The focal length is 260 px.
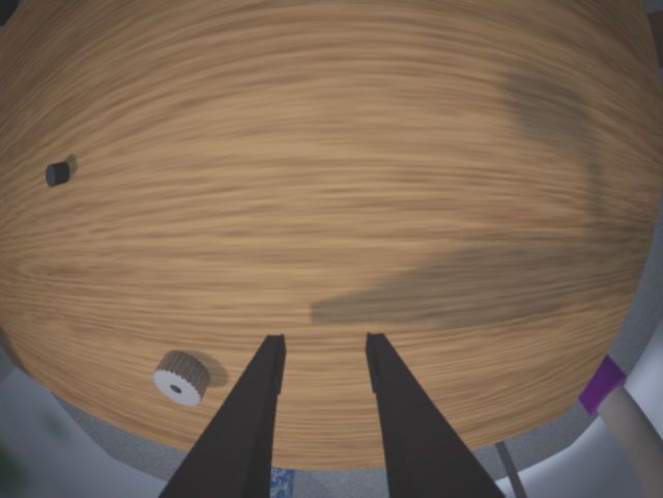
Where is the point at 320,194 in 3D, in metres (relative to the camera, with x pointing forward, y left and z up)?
(0.120, 0.005, 0.025)

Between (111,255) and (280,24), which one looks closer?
(280,24)

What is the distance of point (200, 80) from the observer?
9.8cm

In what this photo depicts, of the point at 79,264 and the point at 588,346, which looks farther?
the point at 588,346

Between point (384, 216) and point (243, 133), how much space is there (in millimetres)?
77

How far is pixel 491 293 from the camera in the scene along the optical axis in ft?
0.458

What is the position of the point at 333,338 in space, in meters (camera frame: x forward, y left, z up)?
(0.151, -0.001, -0.053)

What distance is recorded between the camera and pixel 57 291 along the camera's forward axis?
14.8cm

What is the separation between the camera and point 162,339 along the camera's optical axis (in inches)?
6.18

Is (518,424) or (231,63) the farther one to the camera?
(518,424)

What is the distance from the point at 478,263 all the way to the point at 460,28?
0.126 metres

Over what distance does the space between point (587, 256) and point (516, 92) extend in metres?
0.133

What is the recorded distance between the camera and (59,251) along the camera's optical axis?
0.133 m

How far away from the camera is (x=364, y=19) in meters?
0.088

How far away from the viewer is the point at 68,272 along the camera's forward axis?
13.9 cm

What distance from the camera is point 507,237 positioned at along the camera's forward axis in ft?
0.415

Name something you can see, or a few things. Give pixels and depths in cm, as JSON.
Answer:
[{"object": "cap", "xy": [57, 173], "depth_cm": 9.9}, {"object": "gear", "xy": [181, 376], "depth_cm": 14.3}]

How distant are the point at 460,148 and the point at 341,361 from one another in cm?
14.1
